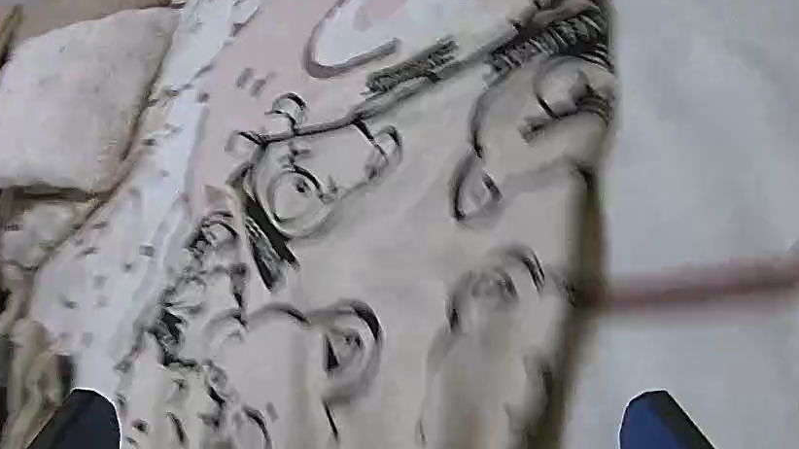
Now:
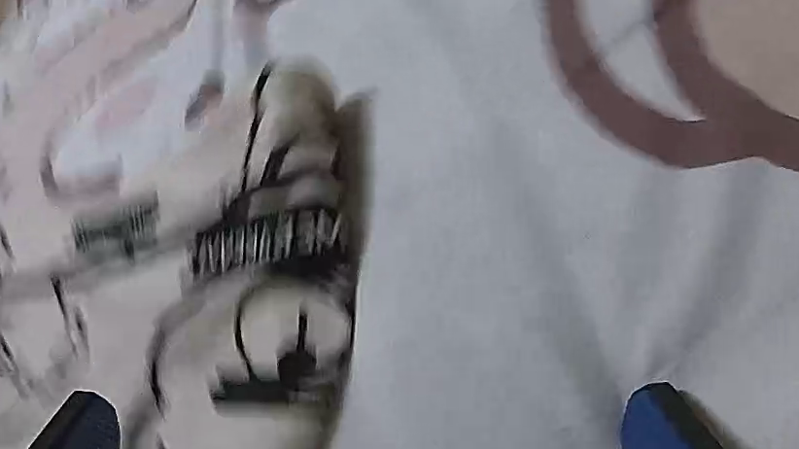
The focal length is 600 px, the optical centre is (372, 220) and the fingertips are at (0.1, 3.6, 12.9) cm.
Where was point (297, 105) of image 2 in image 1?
out of view
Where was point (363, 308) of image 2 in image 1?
[619, 61]
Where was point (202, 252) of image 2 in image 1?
[498, 61]
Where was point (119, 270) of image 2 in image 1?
[423, 91]
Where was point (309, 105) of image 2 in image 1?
out of view
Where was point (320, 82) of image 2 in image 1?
out of view
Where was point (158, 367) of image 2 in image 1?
[479, 130]
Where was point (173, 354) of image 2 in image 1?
[490, 119]
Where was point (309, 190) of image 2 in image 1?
[581, 3]
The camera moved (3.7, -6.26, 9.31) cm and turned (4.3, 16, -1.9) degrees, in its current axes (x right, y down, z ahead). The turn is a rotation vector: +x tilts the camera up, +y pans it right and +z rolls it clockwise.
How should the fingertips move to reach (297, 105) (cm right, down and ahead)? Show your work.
In image 1: out of view, so can't triangulate
Depth by eye ≈ 16.0 cm
Right of the camera = (x - centre x) × depth / focal length = (297 - 372) × 16.0 / 600 = -2.0 cm
Down from the camera = (y - centre y) × depth / focal length = (105 - 220) × 16.0 / 600 = -3.1 cm
From the fingertips = (right, down, depth) - fingertips = (-2.0, -3.1, 16.0) - (0.1, 3.6, 12.9) = (-2.1, -6.7, 3.1) cm
Between the fingers? no
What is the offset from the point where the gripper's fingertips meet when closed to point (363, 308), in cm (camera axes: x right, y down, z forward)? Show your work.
In image 1: (619, 61)
Lens distortion: too large to triangulate
Depth by eye ≈ 13.7 cm
Right of the camera = (x - centre x) × depth / focal length = (363 - 372) × 13.7 / 600 = -0.2 cm
Down from the camera = (y - centre y) × depth / focal length = (308 - 220) × 13.7 / 600 = 2.0 cm
From the fingertips = (right, down, depth) - fingertips = (-0.2, 2.0, 13.7) - (0.1, 3.6, 12.9) = (-0.3, -1.6, 0.8) cm
Between the fingers? maybe
